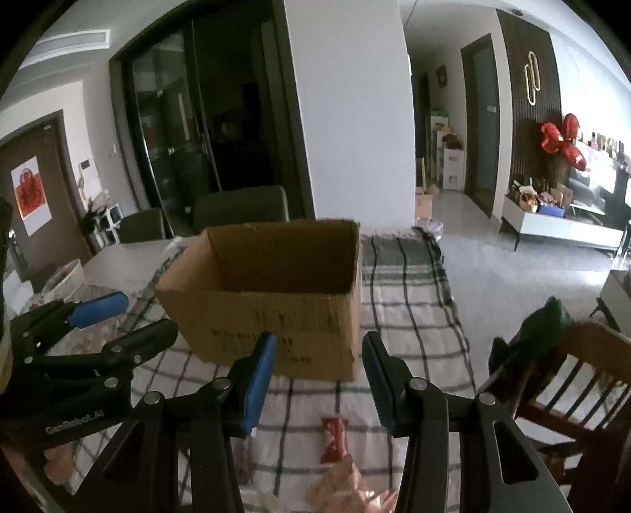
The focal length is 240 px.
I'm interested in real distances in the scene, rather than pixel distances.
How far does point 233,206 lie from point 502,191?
2.377 m

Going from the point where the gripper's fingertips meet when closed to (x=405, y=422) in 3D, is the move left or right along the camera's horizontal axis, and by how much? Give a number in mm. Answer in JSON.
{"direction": "right", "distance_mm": 26}

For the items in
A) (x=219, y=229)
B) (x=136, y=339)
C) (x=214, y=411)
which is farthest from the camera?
(x=219, y=229)

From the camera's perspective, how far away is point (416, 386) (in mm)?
73

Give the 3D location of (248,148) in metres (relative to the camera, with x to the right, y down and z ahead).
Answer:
(-0.471, -0.816, 1.425)

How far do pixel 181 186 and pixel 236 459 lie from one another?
1.920 m

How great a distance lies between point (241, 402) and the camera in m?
0.069

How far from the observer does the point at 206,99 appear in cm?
118.9

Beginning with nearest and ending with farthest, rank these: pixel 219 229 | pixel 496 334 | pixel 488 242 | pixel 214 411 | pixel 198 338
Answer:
pixel 214 411, pixel 198 338, pixel 219 229, pixel 496 334, pixel 488 242

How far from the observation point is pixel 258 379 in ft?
0.274

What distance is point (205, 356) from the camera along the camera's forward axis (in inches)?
12.06

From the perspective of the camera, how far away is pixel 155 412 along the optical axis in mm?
56

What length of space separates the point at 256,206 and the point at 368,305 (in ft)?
1.610

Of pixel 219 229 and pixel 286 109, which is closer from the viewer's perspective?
pixel 219 229

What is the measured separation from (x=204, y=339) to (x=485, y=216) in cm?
286.4

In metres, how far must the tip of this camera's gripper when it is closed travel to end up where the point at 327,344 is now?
0.104

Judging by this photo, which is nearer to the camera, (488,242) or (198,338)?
(198,338)

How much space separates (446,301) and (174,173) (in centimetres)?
195.6

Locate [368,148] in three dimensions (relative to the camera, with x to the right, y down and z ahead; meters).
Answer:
(0.260, -0.648, 1.151)

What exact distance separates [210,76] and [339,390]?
1.803 m

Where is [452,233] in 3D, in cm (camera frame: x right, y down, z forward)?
(122.5, -35.2, 197.3)

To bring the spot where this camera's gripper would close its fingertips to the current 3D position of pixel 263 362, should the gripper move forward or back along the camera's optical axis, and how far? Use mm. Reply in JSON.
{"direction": "back", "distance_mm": 36}

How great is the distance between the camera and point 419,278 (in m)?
0.424

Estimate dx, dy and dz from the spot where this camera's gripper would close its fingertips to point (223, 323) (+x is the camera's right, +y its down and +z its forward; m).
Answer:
(-0.101, 0.018, 0.110)

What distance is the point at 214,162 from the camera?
4.757 feet

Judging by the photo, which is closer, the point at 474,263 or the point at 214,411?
the point at 214,411

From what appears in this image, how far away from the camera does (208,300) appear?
0.220 m
